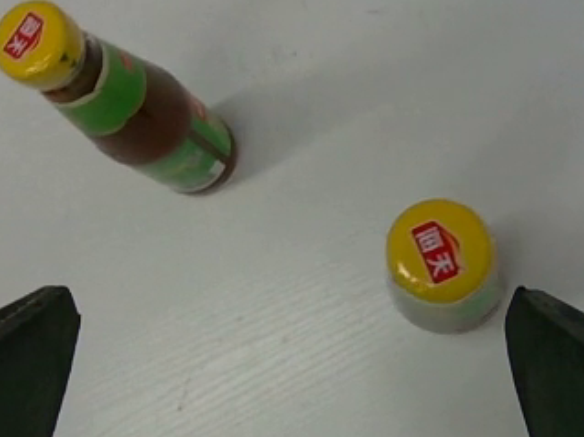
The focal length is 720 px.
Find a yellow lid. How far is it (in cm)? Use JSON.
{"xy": [442, 249], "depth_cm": 22.2}
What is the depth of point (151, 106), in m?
0.33
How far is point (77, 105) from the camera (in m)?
0.30
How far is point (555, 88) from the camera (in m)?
0.41
